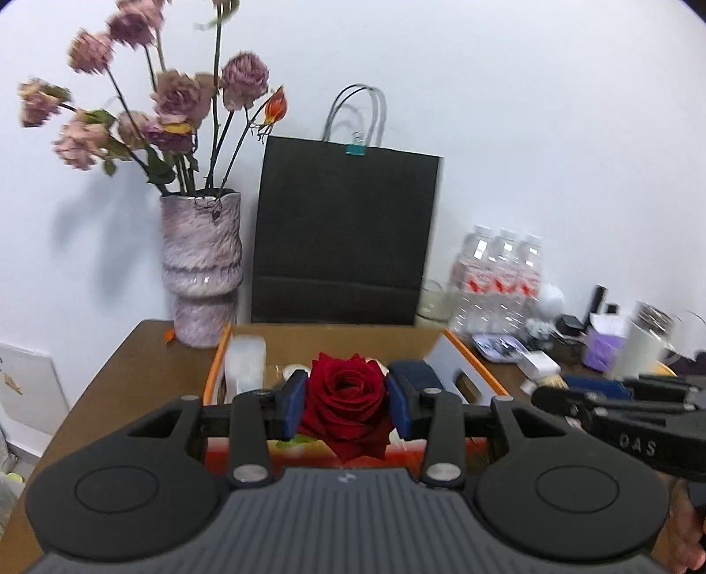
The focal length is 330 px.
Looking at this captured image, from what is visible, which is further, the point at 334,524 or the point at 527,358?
the point at 527,358

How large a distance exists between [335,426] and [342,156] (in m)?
0.393

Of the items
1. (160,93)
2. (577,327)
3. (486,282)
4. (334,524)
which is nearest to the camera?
(334,524)

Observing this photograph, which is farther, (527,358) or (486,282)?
(486,282)

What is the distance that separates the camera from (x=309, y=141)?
42.2 cm

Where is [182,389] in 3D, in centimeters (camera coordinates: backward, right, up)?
(-38.8, -22.3, -12.6)

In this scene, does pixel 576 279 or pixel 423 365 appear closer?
pixel 423 365

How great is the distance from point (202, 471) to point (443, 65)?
25.16 inches

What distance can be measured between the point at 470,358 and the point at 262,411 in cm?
38.1

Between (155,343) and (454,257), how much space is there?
22.04 inches

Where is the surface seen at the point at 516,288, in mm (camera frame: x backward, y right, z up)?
(-592, 331, 12)

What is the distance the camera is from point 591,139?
0.537 m

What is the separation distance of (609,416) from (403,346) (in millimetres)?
387

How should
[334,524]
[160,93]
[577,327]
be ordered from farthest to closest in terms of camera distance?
[577,327] > [160,93] > [334,524]

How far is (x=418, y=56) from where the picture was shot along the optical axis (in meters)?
0.460

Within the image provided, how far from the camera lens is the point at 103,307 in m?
0.549

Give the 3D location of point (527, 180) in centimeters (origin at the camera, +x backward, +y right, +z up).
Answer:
(-56.3, 35.5, 22.8)

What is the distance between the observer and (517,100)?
0.501 metres

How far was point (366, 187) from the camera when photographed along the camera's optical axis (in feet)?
1.460

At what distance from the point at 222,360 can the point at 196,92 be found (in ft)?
0.993

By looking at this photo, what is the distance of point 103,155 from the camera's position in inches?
11.55

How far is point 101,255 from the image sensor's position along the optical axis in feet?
1.685

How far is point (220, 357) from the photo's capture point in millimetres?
354
